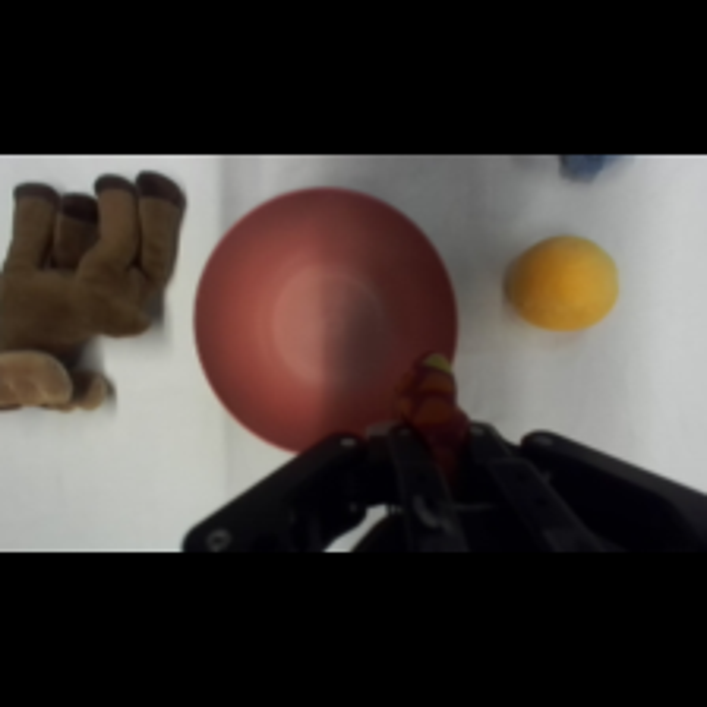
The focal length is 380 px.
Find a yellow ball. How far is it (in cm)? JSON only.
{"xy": [560, 282], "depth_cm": 24.5}
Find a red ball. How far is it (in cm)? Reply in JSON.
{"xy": [430, 392], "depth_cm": 12.8}
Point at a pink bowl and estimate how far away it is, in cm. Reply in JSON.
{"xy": [317, 317], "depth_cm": 30.6}
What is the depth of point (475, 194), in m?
0.297
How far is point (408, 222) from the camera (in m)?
0.241
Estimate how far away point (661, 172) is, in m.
0.288
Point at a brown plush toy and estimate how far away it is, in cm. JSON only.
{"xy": [80, 291], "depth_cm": 26.8}
